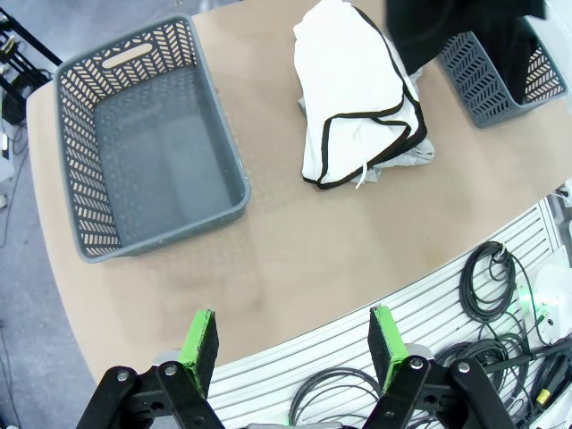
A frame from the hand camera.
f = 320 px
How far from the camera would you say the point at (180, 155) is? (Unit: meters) 0.475 meters
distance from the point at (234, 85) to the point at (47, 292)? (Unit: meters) 1.403 meters
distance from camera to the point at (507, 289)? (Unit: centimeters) 62.9 centimeters
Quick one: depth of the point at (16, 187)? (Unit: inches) 50.5 inches
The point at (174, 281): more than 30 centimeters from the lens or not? Yep
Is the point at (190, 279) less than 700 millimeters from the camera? Yep
